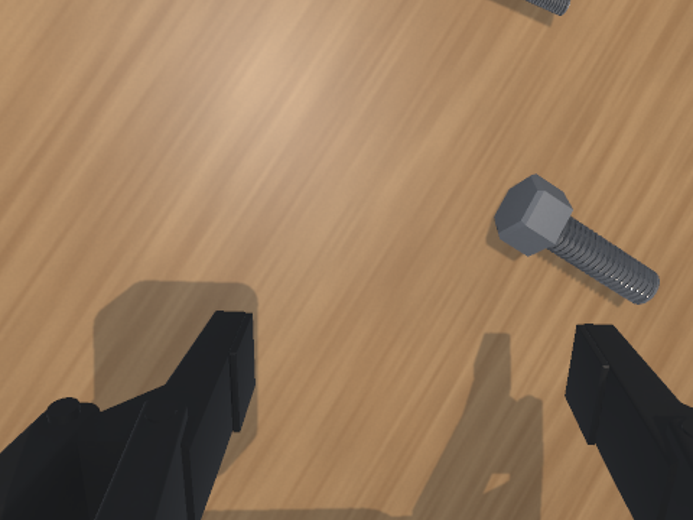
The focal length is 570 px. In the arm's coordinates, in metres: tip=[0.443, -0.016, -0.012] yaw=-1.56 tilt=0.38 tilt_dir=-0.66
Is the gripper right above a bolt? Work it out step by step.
Bolt: at (549, 223)
Spot straight below the gripper: (371, 314)
Error right in the picture ~ 0.044 m
Error up in the picture ~ 0.029 m
Picture right, in the arm's axes = (cos(yaw), sin(yaw)) = (cos(-1.56), sin(-1.56)) = (0.011, -1.000)
Picture up, in the arm's axes = (-sin(yaw), cos(yaw)) = (1.000, 0.011)
Move = error right * picture right + error up * picture up = 0.044 * (0.011, -1.000) + 0.029 * (1.000, 0.011) = (0.029, -0.044) m
Goal = tip + move = (0.443, -0.016) + (0.029, -0.044) = (0.472, -0.060) m
Length of the move = sqrt(0.029**2 + (-0.044)**2) = 0.053 m
Lined up (within 0.02 m)? 0.053 >= 0.02, so no
